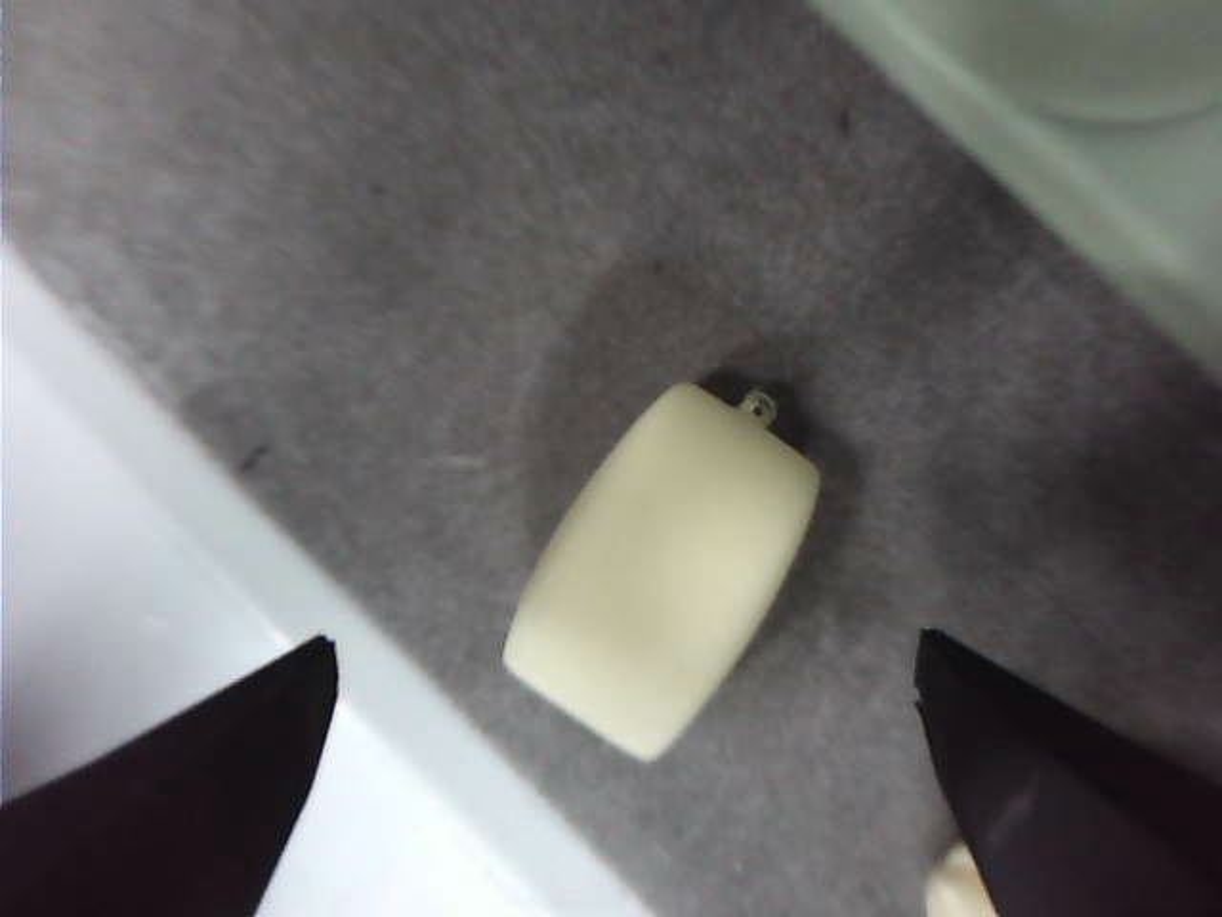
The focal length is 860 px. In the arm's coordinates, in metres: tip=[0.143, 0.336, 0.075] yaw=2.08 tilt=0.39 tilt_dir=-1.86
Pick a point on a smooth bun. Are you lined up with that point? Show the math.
Smooth bun: at (667, 566)
Going straight down, the gripper lands at: (668, 619)
Error right in the picture: about 0.000 m
Error up in the picture: about 0.009 m
Picture right, in the arm's axes = (cos(yaw), sin(yaw)) = (cos(2.08), sin(2.08)) = (-0.487, 0.873)
Picture up, in the arm's axes = (-sin(yaw), cos(yaw)) = (-0.873, -0.487)
Move = error right * picture right + error up * picture up = 0.000 * (-0.487, 0.873) + 0.009 * (-0.873, -0.487) = (-0.008, -0.004) m
Target = tip + move = (0.143, 0.336) + (-0.008, -0.004) = (0.135, 0.332) m
Distance to move = sqrt((-0.008)^2 + (-0.004)^2) = 0.009 m
Lined up (within 0.02 m)? 0.009 < 0.02, so yes
